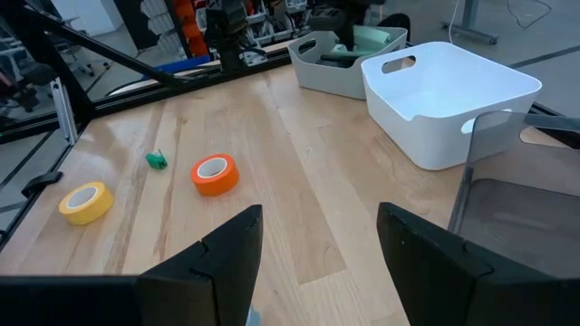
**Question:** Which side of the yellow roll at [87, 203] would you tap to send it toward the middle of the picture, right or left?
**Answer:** Left

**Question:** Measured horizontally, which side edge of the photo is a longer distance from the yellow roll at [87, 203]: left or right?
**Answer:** Right

